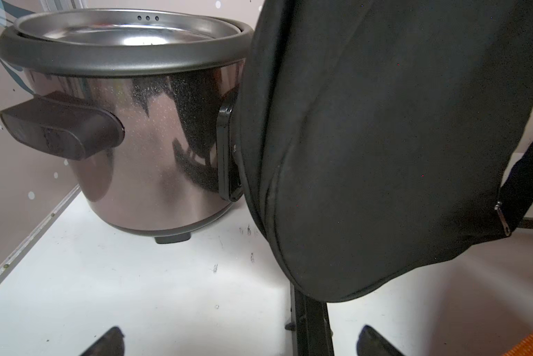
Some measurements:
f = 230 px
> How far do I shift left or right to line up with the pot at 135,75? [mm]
left: 62
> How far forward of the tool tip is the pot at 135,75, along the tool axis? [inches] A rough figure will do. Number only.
4
